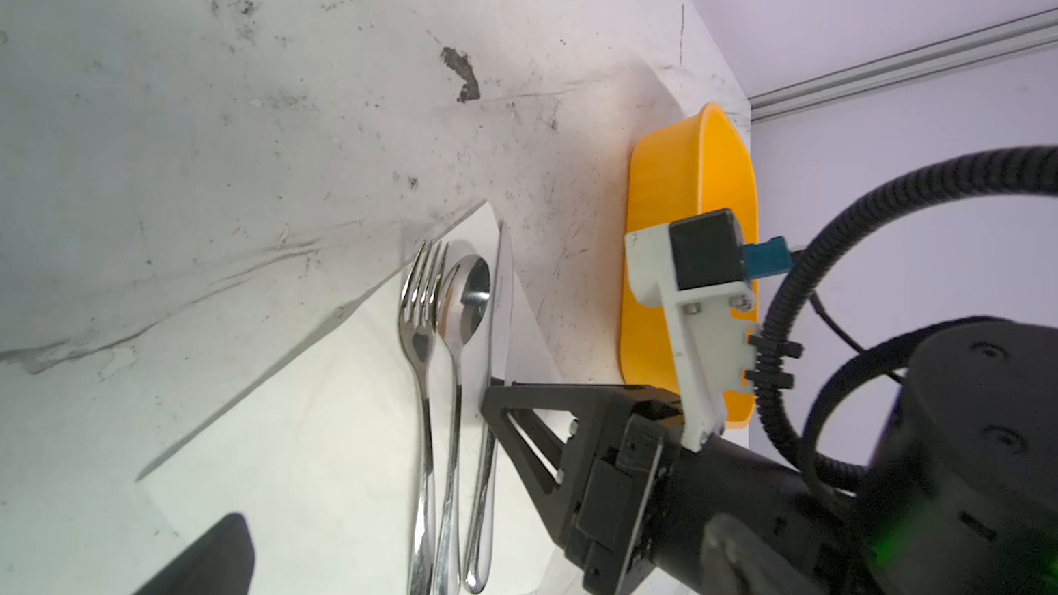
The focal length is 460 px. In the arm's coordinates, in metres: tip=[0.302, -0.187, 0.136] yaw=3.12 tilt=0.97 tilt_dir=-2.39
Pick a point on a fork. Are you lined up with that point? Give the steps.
Fork: at (422, 374)
Where the gripper would land if lowered straight down: (257, 462)
Offset right in the image ≈ 0.074 m
Offset up in the image ≈ 0.028 m
Image right, in the arm's axes = (cos(yaw), sin(yaw)) = (cos(3.12), sin(3.12)) = (-1.000, 0.022)
Image up, in the arm's axes = (-sin(yaw), cos(yaw)) = (-0.022, -1.000)
Move = offset right × image right + offset up × image up = 0.074 × (-1.000, 0.022) + 0.028 × (-0.022, -1.000) = (-0.075, -0.026) m
New position = tip + move = (0.302, -0.187) + (-0.075, -0.026) = (0.227, -0.213) m
Length of the move = √((-0.075)² + (-0.026)²) = 0.079 m
Lined up (within 0.02 m)? 0.079 ≥ 0.02, so no
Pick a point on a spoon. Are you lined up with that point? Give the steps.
Spoon: at (463, 302)
Where the gripper would land if lowered straight down: (257, 462)
Offset right in the image ≈ 0.100 m
Offset up in the image ≈ 0.062 m
Image right, in the arm's axes = (cos(yaw), sin(yaw)) = (cos(3.12), sin(3.12)) = (-1.000, 0.022)
Image up, in the arm's axes = (-sin(yaw), cos(yaw)) = (-0.022, -1.000)
Move = offset right × image right + offset up × image up = 0.100 × (-1.000, 0.022) + 0.062 × (-0.022, -1.000) = (-0.101, -0.060) m
New position = tip + move = (0.302, -0.187) + (-0.101, -0.060) = (0.201, -0.247) m
Length of the move = √((-0.101)² + (-0.060)²) = 0.117 m
Lined up (within 0.02 m)? 0.117 ≥ 0.02, so no
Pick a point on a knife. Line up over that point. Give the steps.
Knife: at (503, 302)
Where the gripper would land if lowered straight down: (257, 462)
Offset right in the image ≈ 0.134 m
Offset up in the image ≈ 0.065 m
Image right, in the arm's axes = (cos(yaw), sin(yaw)) = (cos(3.12), sin(3.12)) = (-1.000, 0.022)
Image up, in the arm's axes = (-sin(yaw), cos(yaw)) = (-0.022, -1.000)
Move = offset right × image right + offset up × image up = 0.134 × (-1.000, 0.022) + 0.065 × (-0.022, -1.000) = (-0.135, -0.062) m
New position = tip + move = (0.302, -0.187) + (-0.135, -0.062) = (0.167, -0.249) m
Length of the move = √((-0.135)² + (-0.062)²) = 0.149 m
Lined up before moving (within 0.02 m)? 0.149 ≥ 0.02, so no
